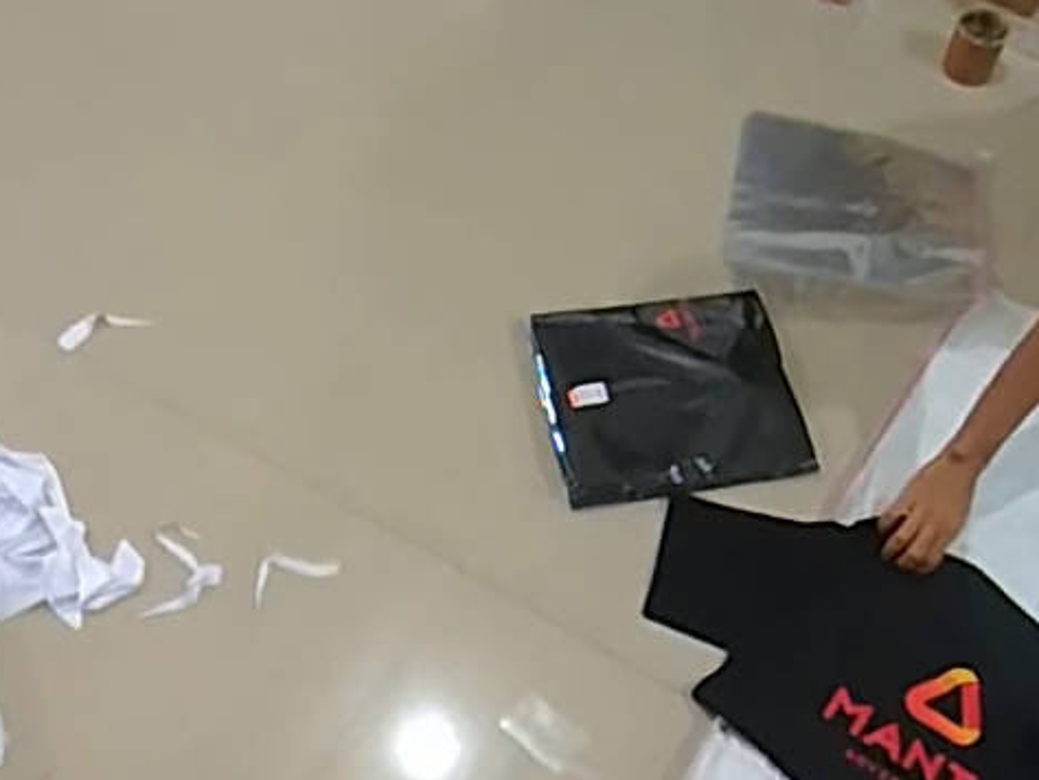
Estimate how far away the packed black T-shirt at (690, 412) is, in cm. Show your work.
Opposite edges: (541, 413), (788, 375)
Physical size: about 33.1 cm
Apparent size = sqrt((788 - 541)^2 + (413 - 375)^2) = 250 px
Focal length: about 1260 px
Distance from the camera = focal length * physical size / apparent size = 1260 * 33.1 / 250 = 166.8 cm
